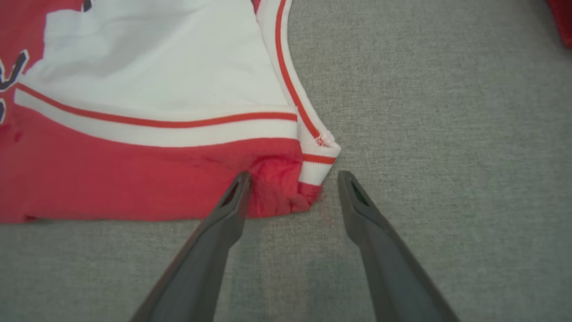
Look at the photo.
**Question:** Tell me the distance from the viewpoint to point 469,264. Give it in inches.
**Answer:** 3.7 in

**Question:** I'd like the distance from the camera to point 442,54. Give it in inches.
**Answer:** 5.0 in

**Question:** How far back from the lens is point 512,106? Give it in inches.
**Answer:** 4.5 in

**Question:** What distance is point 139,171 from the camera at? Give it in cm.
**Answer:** 11.5 cm

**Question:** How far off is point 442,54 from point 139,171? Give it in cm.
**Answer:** 18.5 cm

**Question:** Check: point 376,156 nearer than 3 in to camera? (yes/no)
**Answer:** no

